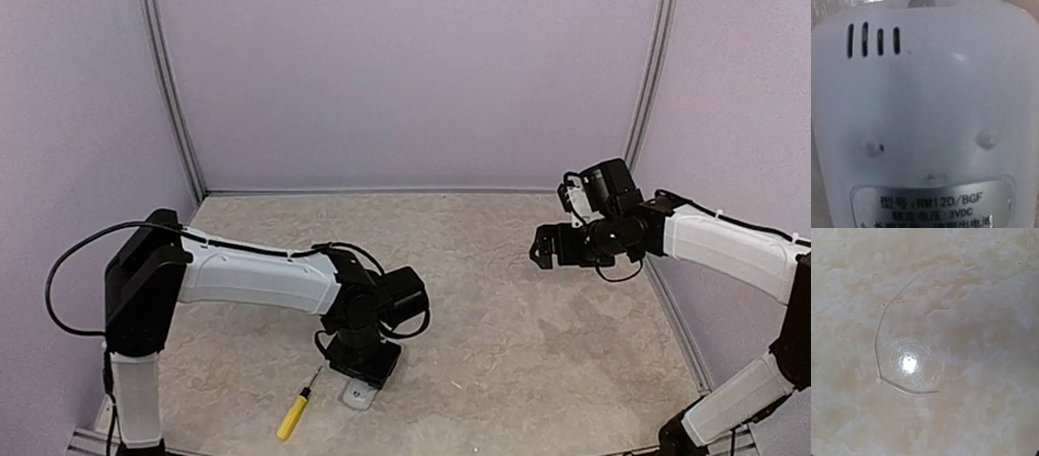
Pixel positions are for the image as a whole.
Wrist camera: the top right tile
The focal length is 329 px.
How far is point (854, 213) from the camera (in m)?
0.060
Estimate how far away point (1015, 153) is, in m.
0.060
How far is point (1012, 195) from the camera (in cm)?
6.2
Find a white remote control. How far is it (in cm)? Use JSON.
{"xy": [922, 166], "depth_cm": 5.5}
